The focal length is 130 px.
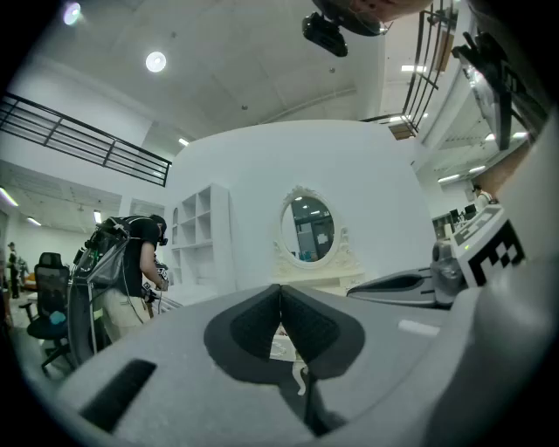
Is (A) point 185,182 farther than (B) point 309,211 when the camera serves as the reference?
Yes

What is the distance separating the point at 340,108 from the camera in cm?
350.1

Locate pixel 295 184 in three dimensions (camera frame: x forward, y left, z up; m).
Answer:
(1.196, -0.139, 0.348)

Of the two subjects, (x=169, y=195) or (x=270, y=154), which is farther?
(x=169, y=195)

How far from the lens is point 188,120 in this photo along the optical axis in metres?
3.004

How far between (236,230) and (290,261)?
689 millimetres

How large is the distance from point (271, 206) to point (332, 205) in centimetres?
56.3

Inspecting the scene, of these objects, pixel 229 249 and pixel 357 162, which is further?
pixel 229 249

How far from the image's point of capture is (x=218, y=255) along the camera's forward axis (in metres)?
1.198

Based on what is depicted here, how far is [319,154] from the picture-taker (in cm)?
115.6

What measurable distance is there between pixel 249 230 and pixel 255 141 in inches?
43.88

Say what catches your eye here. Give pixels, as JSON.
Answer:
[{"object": "mirror", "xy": [308, 230]}]

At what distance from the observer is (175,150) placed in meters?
3.127

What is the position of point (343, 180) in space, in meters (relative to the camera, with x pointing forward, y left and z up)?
(1.034, -0.535, 0.355)

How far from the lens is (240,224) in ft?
4.536

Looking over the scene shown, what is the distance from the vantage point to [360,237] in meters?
0.919

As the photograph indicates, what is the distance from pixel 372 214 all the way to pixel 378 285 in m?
0.980

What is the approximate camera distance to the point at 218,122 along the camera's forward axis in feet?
12.316
